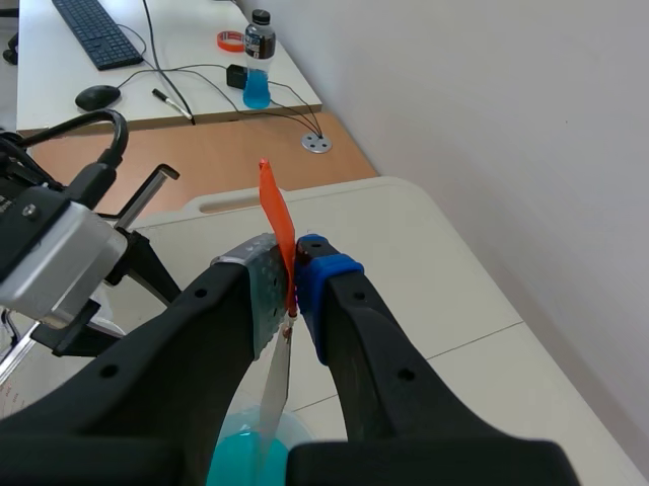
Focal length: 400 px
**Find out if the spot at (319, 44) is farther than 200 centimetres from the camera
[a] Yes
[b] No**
[b] No

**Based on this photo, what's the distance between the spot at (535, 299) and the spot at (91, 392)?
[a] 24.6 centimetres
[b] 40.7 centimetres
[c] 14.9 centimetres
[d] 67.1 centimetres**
[d] 67.1 centimetres

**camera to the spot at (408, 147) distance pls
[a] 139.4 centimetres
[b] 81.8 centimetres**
[b] 81.8 centimetres

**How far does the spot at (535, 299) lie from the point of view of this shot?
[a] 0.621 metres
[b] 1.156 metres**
[a] 0.621 metres

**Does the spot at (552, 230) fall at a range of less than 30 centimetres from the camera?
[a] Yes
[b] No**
[b] No

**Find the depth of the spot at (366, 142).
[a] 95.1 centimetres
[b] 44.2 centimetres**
[a] 95.1 centimetres

